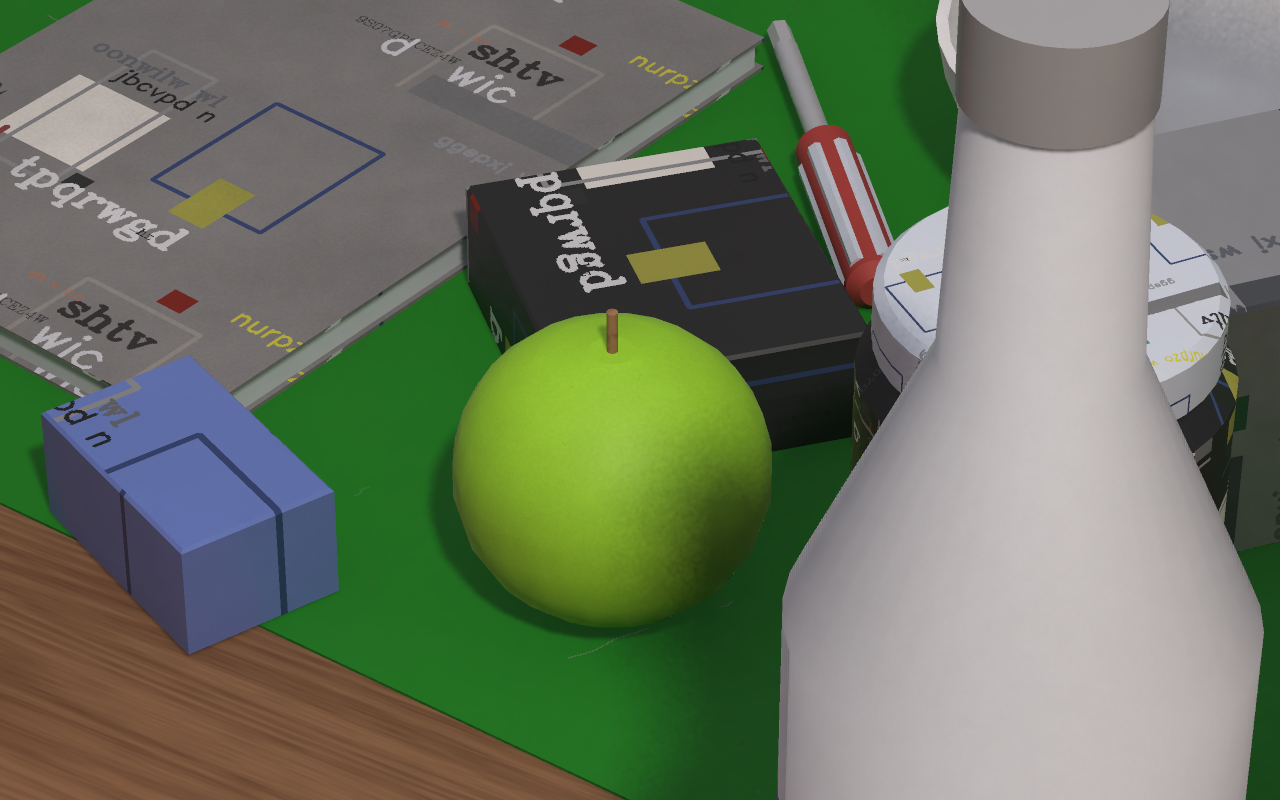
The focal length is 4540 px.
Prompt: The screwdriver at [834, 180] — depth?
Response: 112.3 centimetres

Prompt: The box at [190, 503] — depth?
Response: 99.4 centimetres

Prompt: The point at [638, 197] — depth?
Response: 108.9 centimetres

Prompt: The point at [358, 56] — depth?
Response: 117.7 centimetres

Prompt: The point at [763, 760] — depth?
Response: 97.1 centimetres

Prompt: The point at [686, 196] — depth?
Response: 109.0 centimetres

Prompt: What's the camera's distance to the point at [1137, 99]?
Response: 64.7 centimetres

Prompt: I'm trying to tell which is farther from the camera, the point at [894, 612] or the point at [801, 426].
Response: The point at [801, 426]

